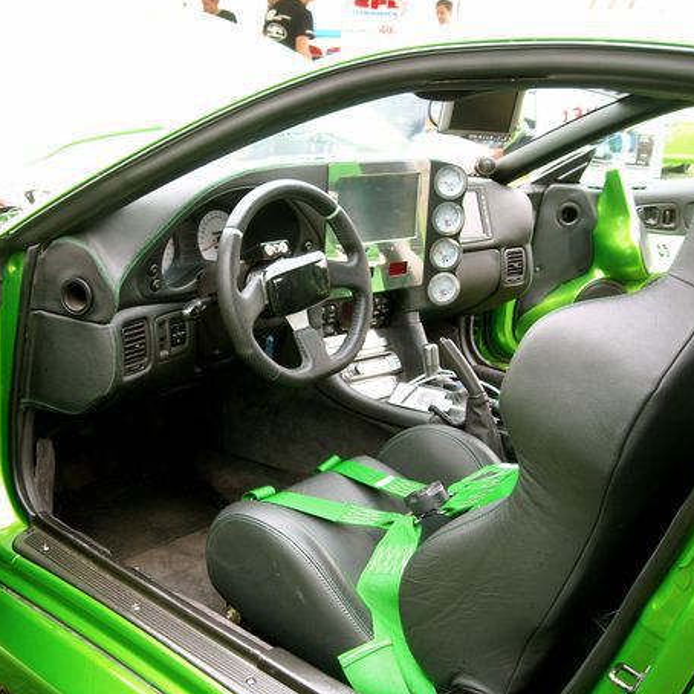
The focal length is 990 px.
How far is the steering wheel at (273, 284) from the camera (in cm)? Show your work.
Endpoints: (293, 179), (294, 385)
Physical size ≈ 35.1 cm
Apparent size = √((294 − 293)² + (385 − 179)²) = 206 px
Depth = focal length × physical size / apparent size = 990 × 35.1 / 206 = 168.7 cm
